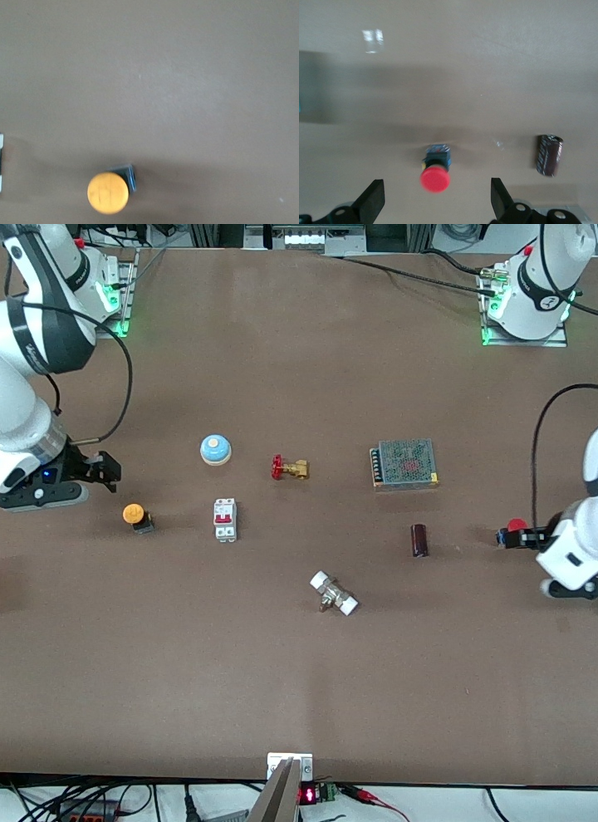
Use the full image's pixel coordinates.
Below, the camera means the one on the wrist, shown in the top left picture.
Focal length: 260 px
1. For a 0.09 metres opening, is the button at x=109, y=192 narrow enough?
Yes
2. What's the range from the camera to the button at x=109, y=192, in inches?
The button at x=109, y=192 sits about 9.7 inches away.
